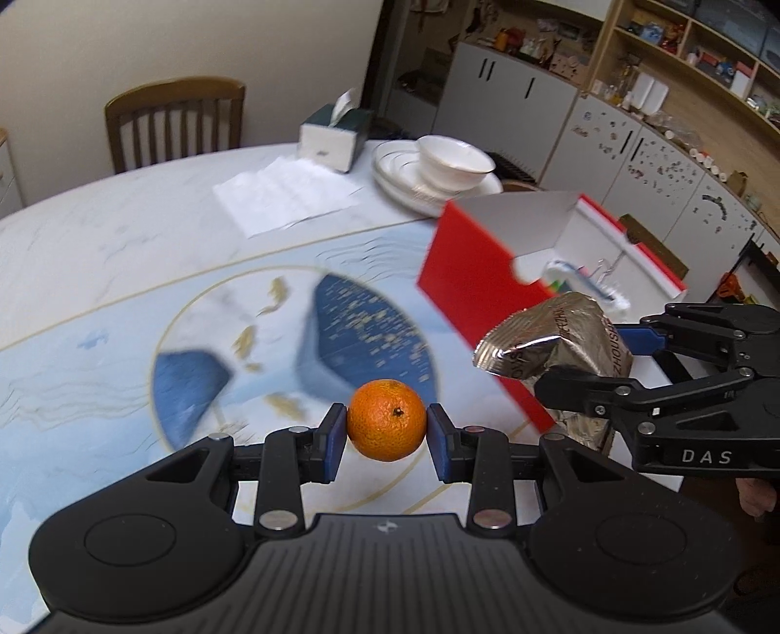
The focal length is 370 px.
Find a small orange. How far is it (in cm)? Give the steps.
Position in the image: (385, 414)
Endpoints: (386, 379), (386, 461)
Size in pixels = 461 - 379 = 82 px
Actual size ≈ 3.4 cm
Distance = focal length * actual size / size in pixels = 370 * 3.4 / 82 = 15.3 cm
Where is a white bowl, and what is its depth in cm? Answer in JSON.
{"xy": [445, 168], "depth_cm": 45.0}
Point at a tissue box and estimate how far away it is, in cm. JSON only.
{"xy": [337, 146], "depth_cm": 51.0}
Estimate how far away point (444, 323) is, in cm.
37.2
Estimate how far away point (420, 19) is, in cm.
220.2
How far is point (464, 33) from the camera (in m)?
1.953
